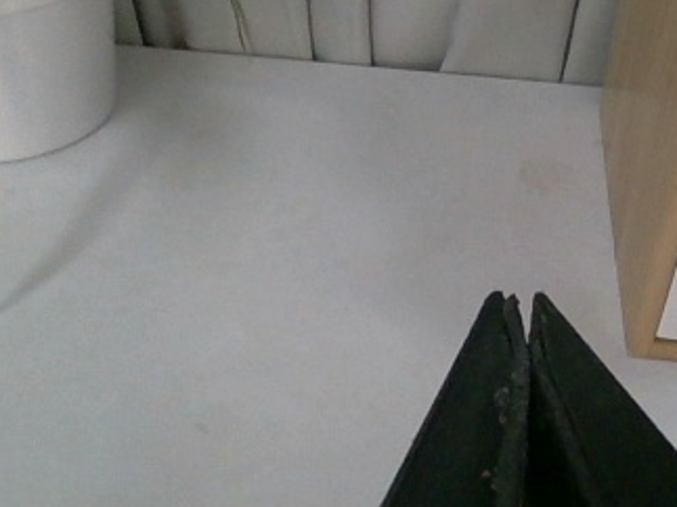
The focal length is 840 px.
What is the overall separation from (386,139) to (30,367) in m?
0.28

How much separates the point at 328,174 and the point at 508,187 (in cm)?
12.2

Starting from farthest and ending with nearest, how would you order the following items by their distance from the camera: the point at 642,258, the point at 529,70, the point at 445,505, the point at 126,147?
the point at 529,70 → the point at 126,147 → the point at 642,258 → the point at 445,505

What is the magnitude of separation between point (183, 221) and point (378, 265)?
0.13 metres

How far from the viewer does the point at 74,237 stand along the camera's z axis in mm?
520

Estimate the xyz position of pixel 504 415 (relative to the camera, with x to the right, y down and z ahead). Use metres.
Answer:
(0.015, 0.015, 0.076)

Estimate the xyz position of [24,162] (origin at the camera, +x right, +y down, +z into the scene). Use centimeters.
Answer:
(-20.8, -6.2, 57.8)

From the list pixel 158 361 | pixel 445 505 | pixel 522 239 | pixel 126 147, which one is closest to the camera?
pixel 445 505

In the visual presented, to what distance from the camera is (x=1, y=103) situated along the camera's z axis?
53.9 centimetres

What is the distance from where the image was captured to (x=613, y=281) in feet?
1.58

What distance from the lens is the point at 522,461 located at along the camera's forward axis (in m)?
0.08

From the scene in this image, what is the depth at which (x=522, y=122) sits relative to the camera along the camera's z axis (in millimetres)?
622

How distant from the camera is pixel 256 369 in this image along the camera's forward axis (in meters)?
0.44

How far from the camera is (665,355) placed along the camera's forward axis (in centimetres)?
42.4

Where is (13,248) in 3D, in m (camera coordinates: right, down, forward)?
(-0.188, -0.004, 0.512)

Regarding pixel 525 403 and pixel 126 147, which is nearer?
pixel 525 403

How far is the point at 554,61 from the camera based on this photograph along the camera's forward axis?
64.2 cm

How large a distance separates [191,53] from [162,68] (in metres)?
0.03

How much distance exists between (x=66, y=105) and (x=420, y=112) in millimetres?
251

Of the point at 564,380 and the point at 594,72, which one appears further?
the point at 594,72

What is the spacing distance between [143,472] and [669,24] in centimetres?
32.6

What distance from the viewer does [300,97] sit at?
2.120 feet

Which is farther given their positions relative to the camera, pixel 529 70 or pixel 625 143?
pixel 529 70
